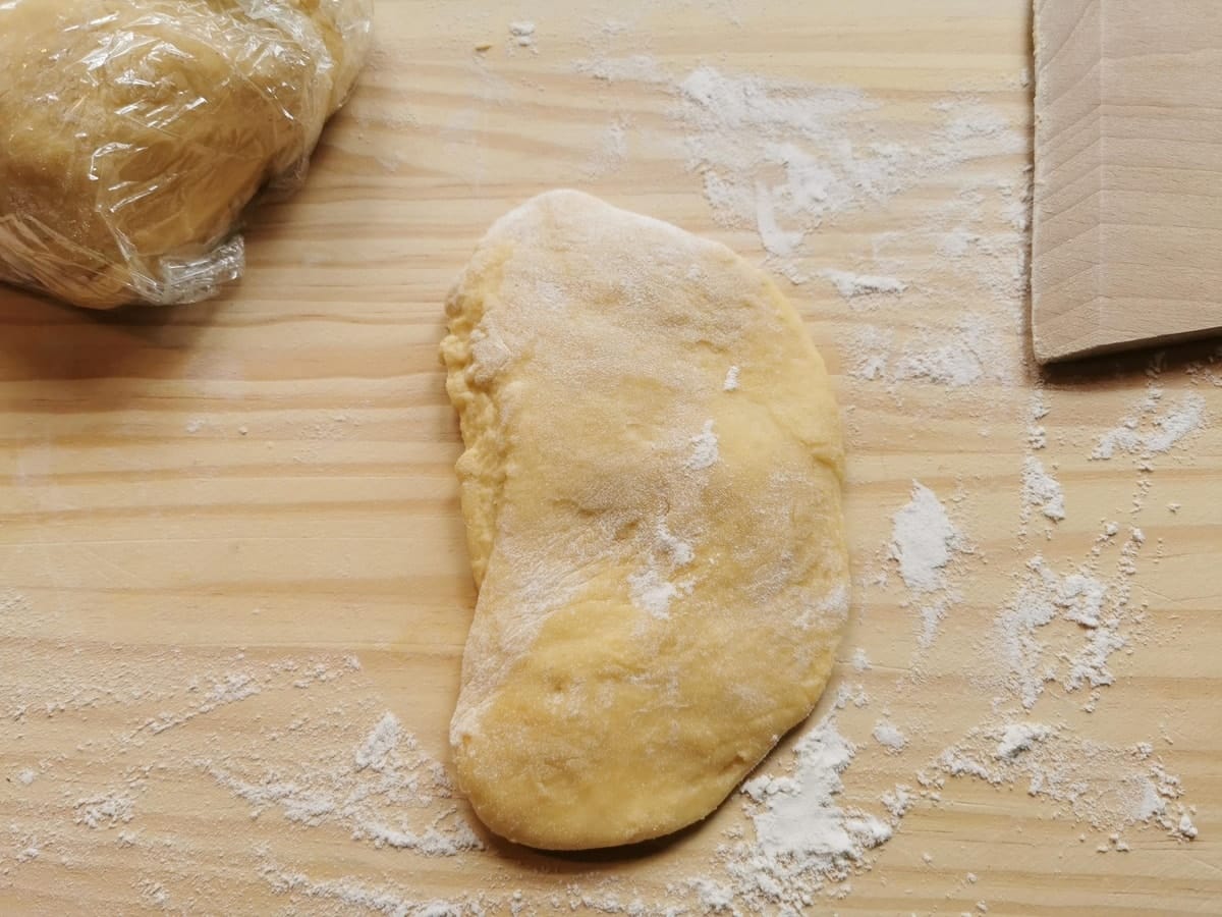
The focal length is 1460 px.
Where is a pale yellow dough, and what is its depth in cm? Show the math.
Pixel: (633, 524)
Edge pixels: (633, 215), (637, 837)
Apparent span = √((637 - 633)² + (837 - 215)²) = 622 px
Actual span ≈ 15.5 cm
Depth = focal length · actual span / apparent span = 1460 · 15.5 / 622 = 36.4 cm
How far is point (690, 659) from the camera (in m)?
0.357
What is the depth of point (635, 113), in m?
0.421
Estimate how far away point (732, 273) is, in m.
0.383
